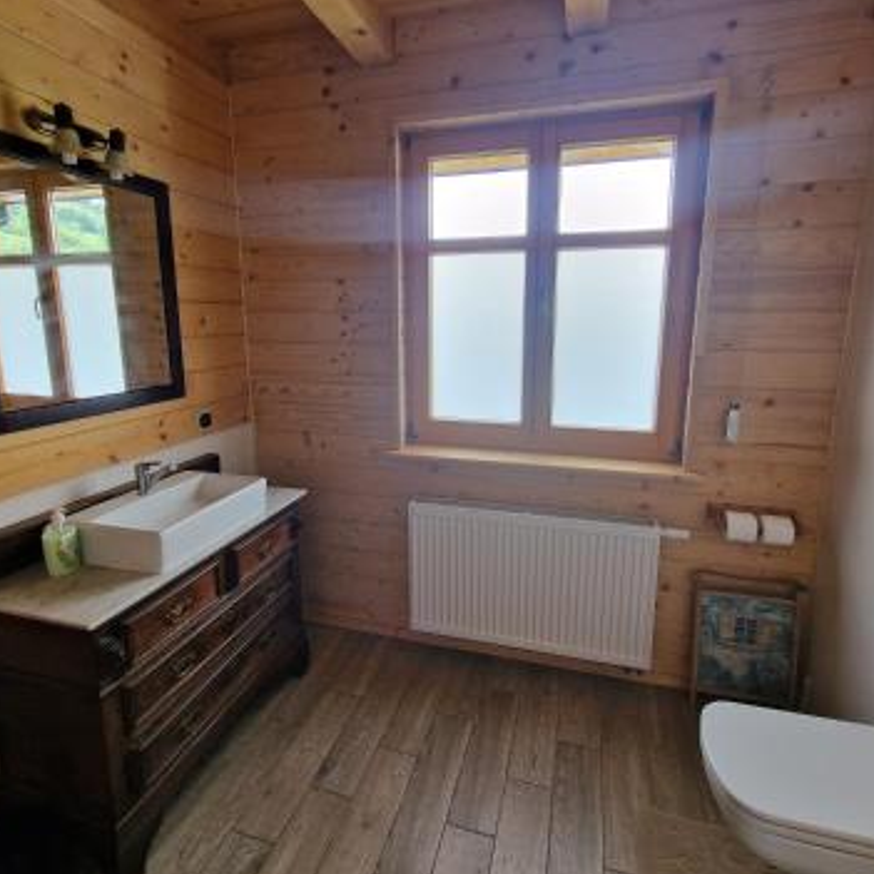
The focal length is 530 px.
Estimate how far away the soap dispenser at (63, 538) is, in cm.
143.2
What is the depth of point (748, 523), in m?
1.92
